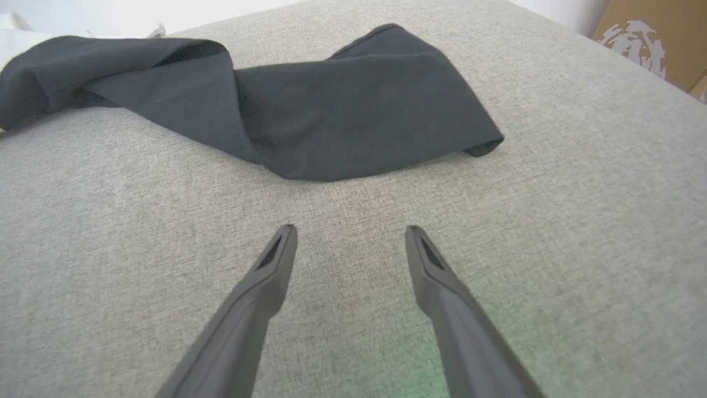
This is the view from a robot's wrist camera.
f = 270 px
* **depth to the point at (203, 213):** 13 centimetres
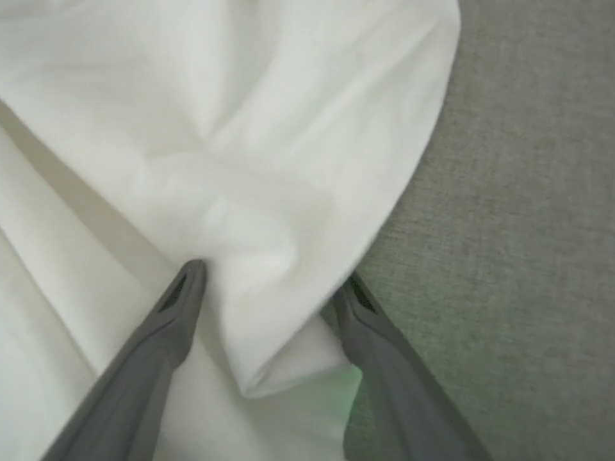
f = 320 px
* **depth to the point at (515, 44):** 13 centimetres
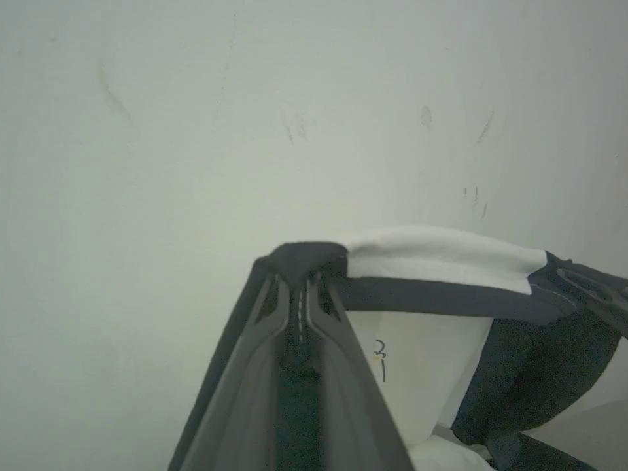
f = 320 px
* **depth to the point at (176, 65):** 20 centimetres
